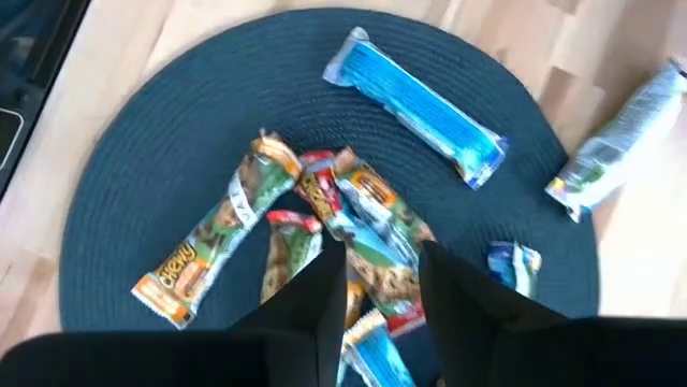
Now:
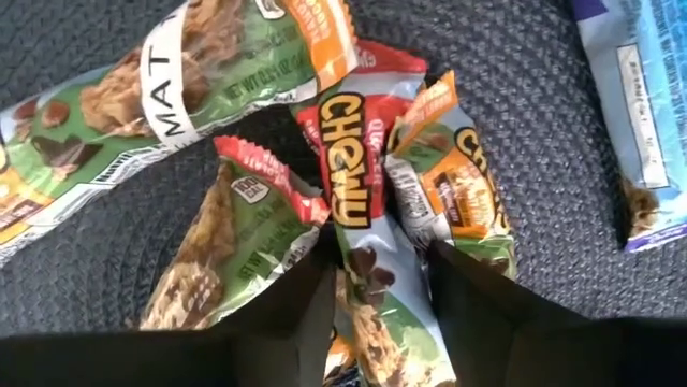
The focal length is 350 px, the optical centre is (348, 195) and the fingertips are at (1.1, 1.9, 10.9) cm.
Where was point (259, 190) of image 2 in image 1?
[290, 228]
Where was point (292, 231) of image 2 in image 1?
[308, 237]
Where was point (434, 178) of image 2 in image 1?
[357, 181]
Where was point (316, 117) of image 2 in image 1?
[301, 186]
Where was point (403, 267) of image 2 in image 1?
[359, 227]
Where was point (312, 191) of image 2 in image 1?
[311, 217]
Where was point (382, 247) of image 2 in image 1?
[345, 223]
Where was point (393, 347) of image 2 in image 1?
[368, 265]
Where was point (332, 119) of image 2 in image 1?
[306, 184]
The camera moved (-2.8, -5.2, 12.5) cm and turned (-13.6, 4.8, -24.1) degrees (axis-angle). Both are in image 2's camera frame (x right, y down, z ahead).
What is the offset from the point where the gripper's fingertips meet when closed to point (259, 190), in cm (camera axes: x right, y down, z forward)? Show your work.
Match in image 1: (290, 228)
Lens distortion: small
With the camera's turn undone = (290, 228) rotated by (13.6, -4.8, 24.1) degrees = (268, 113)
Shift in y = 113 - 190 = -77 px
Pixels from centre = 113 - 195 = -82 px
Depth = (focal length * move down - pixels from centre * move ahead) / shift = (350 * (-5.2) - (-82) * 12.5) / (-77) = (-1820 - (-1025)) / (-77) = -795 / (-77) = 10.3 cm
Right of the camera = (x - centre x) * depth / focal length = (259 - 348) * 10.3 / 350 = -2.6 cm
Down from the camera = (y - centre y) * depth / focal length = (190 - 195) * 10.3 / 350 = -0.1 cm
From the fingertips = (right, down, depth) - fingertips = (-2.6, -0.1, 10.3) - (1.1, 1.9, 10.9) = (-3.7, -2.0, -0.6) cm
Is that point where the fingertips would close? no
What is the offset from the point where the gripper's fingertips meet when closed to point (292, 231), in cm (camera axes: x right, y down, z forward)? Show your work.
Match in image 1: (308, 237)
Lens distortion: small
With the camera's turn undone = (308, 237) rotated by (13.6, -4.8, 24.1) degrees = (282, 129)
Shift in y = 129 - 231 = -102 px
Pixels from centre = 129 - 195 = -66 px
Depth = (focal length * move down - pixels from centre * move ahead) / shift = (350 * (-5.2) - (-66) * 12.5) / (-102) = (-1820 - (-825)) / (-102) = -995 / (-102) = 9.8 cm
Right of the camera = (x - centre x) * depth / focal length = (292 - 348) * 9.8 / 350 = -1.6 cm
Down from the camera = (y - centre y) * depth / focal length = (231 - 195) * 9.8 / 350 = 1.0 cm
From the fingertips = (right, down, depth) - fingertips = (-1.6, 1.0, 9.8) - (1.1, 1.9, 10.9) = (-2.7, -0.9, -1.1) cm
Is that point where the fingertips would close? maybe
